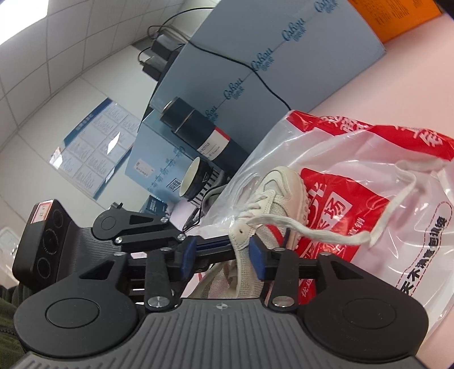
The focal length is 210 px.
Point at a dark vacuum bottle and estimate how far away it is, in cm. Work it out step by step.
Pixel: (193, 127)
Opposite edges: (193, 148), (213, 123)
Size in pixels = √((213 - 193)² + (148 - 123)²) = 32 px
Physical size ≈ 6.4 cm
Distance = focal length × physical size / size in pixels = 210 × 6.4 / 32 = 42.0 cm
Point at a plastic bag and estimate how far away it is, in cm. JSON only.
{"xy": [344, 159], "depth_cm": 21.8}
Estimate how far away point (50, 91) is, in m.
1.797
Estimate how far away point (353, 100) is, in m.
0.276
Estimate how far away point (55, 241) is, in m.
0.146
